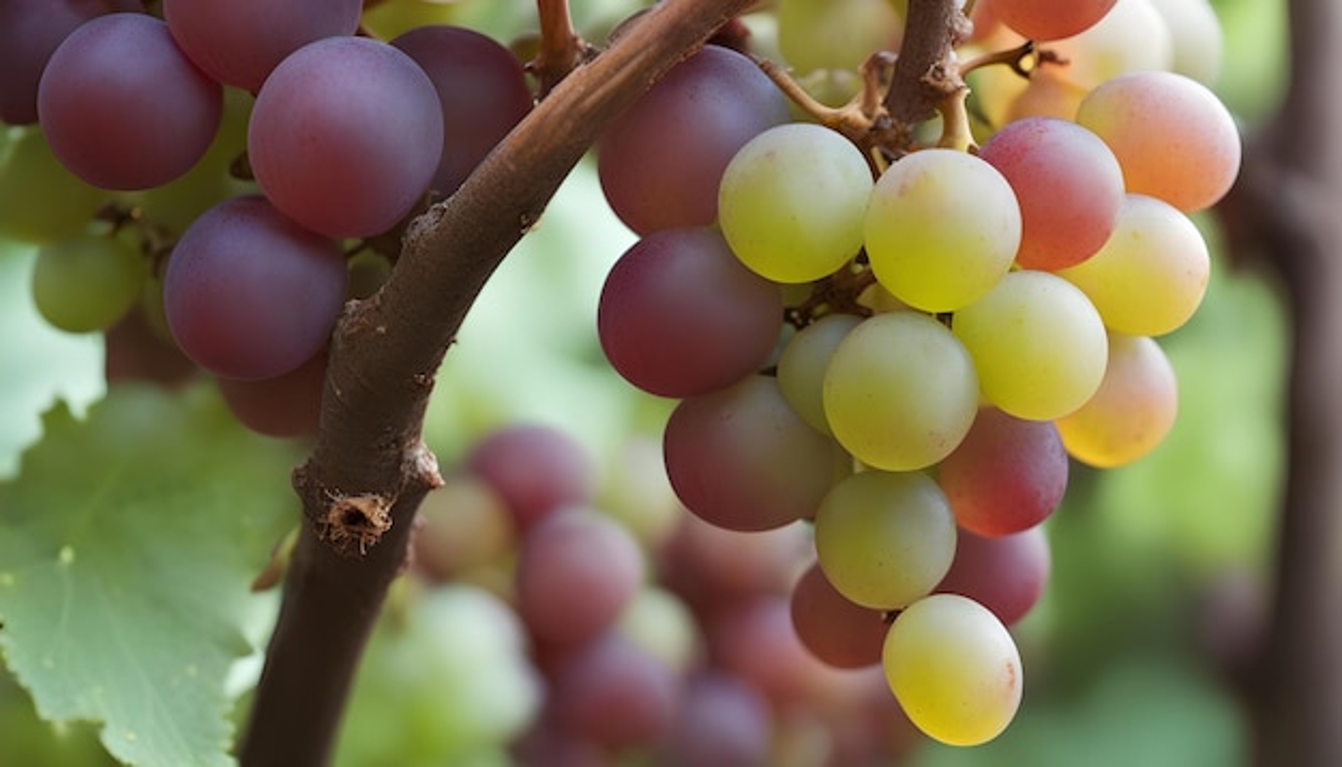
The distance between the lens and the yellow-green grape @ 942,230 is 245 millimetres.
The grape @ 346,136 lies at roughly 255 millimetres from the camera.
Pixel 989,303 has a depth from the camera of 261 millimetres.
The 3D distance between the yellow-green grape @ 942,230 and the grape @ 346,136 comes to 64 millimetres.
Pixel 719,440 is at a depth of 267 millimetres.
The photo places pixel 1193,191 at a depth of 280 millimetres.
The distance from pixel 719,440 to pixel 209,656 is 76 millimetres.
